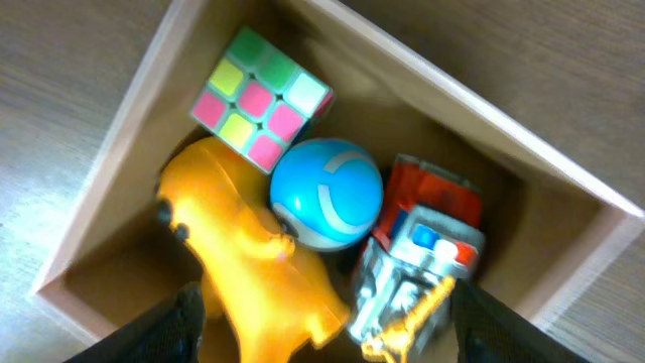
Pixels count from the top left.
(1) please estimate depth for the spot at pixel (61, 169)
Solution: 0.263 meters
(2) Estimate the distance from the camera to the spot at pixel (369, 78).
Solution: 0.215 meters
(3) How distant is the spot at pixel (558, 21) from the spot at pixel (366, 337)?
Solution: 0.221 meters
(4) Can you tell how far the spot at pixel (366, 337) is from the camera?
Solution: 0.163 meters
